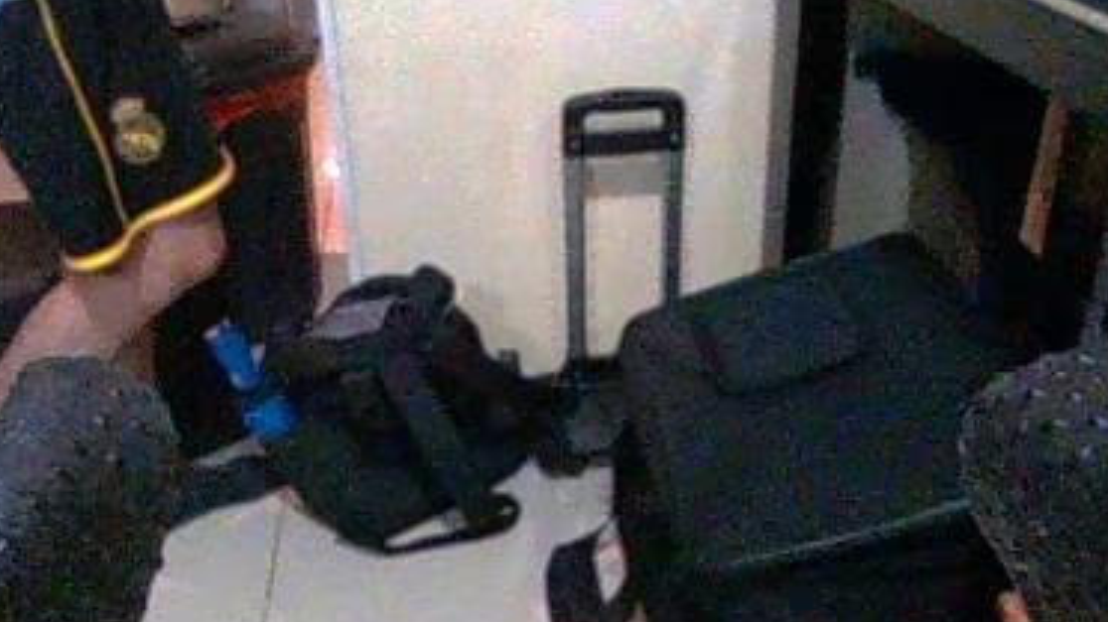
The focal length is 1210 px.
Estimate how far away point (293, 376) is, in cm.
125.0
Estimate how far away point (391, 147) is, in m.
1.407
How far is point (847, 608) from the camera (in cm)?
94.6
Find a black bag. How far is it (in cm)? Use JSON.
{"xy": [415, 421], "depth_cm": 122.1}
